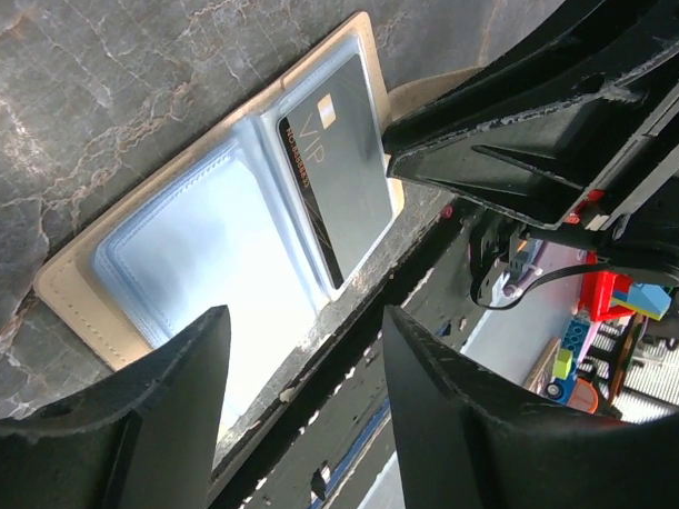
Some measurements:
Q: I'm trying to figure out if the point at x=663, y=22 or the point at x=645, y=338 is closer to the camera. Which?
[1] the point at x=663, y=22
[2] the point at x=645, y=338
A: [1]
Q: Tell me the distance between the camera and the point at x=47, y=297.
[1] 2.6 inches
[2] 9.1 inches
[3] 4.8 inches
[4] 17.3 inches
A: [3]
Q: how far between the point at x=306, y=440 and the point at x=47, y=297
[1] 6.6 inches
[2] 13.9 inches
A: [1]
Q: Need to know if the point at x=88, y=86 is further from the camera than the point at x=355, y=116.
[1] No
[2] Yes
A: [1]
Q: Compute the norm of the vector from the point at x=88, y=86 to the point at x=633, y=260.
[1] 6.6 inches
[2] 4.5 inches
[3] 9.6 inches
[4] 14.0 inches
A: [4]
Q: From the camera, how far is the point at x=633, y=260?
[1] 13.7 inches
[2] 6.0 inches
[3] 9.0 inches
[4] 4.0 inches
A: [1]
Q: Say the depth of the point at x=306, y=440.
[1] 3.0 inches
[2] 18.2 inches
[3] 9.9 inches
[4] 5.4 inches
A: [3]
